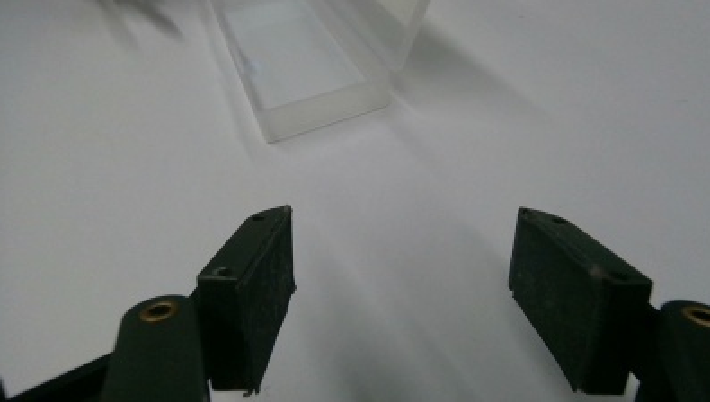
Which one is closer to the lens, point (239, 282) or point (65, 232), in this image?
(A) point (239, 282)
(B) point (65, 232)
A
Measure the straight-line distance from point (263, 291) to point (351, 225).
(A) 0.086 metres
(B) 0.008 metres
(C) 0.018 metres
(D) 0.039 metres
A
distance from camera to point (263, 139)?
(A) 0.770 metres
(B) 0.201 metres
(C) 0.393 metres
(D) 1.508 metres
B
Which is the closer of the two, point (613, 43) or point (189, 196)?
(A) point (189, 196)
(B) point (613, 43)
A
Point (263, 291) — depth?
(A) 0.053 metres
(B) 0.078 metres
B
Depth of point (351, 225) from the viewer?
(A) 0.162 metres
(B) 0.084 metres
A
